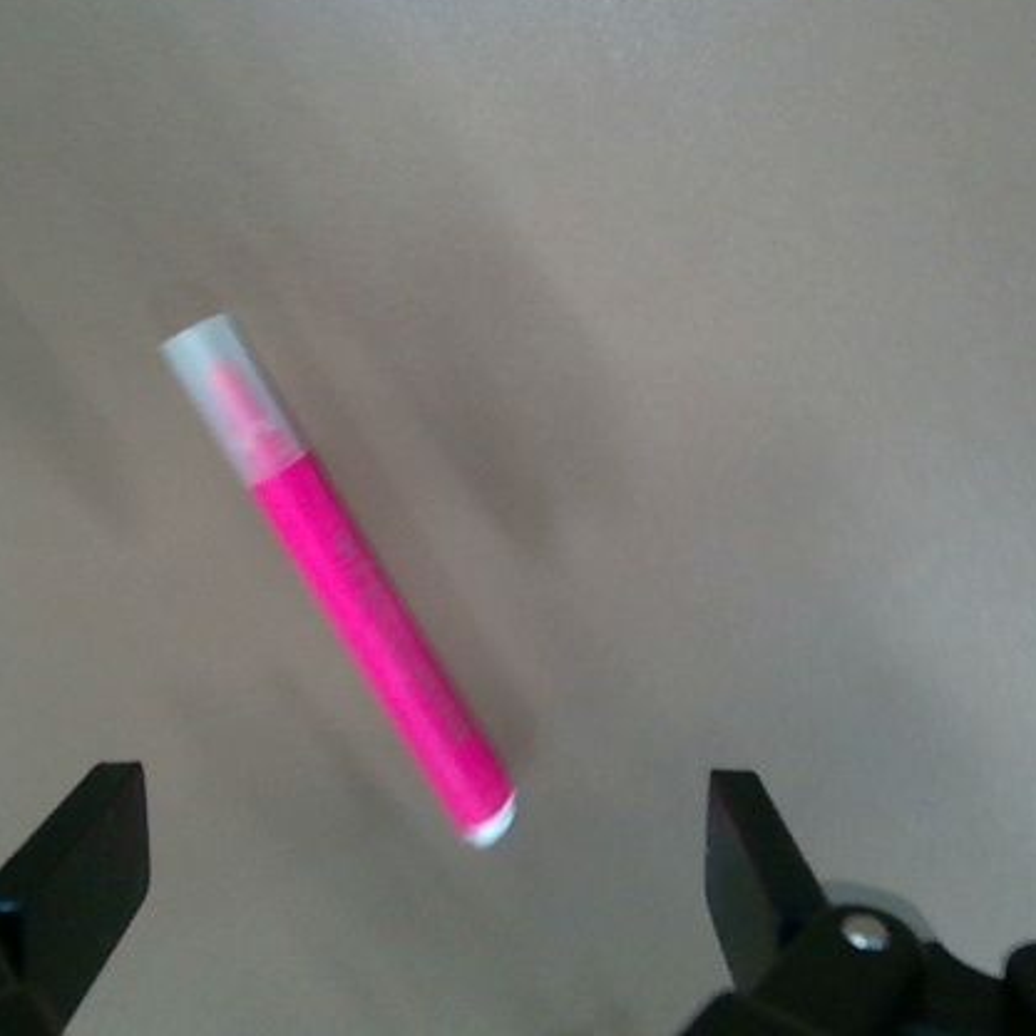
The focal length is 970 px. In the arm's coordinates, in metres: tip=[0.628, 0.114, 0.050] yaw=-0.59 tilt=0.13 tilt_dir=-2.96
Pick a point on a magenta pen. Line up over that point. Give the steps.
Magenta pen: at (214, 366)
Going straight down, the gripper lands at: (473, 660)
Gap right in the picture ≈ -0.053 m
Gap up in the picture ≈ 0.067 m
Picture right, in the arm's axes = (cos(yaw), sin(yaw)) = (cos(-0.59), sin(-0.59)) = (0.831, -0.556)
Picture up, in the arm's axes = (-sin(yaw), cos(yaw)) = (0.556, 0.831)
Move = gap right × picture right + gap up × picture up = -0.053 × (0.831, -0.556) + 0.067 × (0.556, 0.831) = (-0.007, 0.085) m
Goal = tip + move = (0.628, 0.114) + (-0.007, 0.085) = (0.621, 0.199) m
Distance to move = √((-0.007)² + 0.085²) = 0.085 m
Already lined up (within 0.02 m)? 0.085 ≥ 0.02, so no
